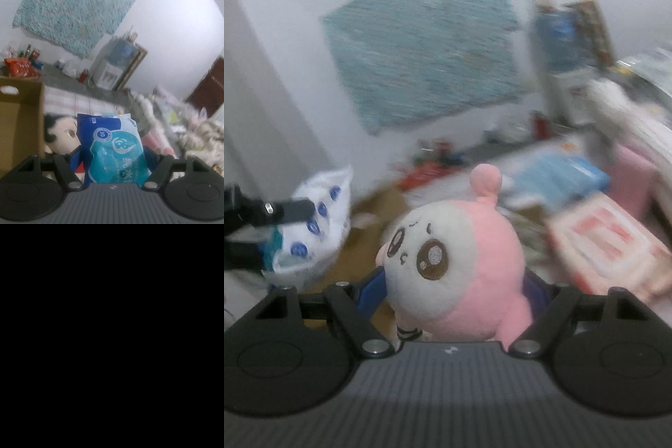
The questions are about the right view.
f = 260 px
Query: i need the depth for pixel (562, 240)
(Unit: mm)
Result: 322 millimeters
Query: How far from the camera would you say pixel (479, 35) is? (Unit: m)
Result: 1.380 meters
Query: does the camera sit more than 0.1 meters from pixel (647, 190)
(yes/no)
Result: yes
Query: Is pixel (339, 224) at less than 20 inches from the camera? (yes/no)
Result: yes
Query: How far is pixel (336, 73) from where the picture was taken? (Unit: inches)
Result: 63.9 inches
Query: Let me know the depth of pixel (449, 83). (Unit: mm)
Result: 1640 millimeters
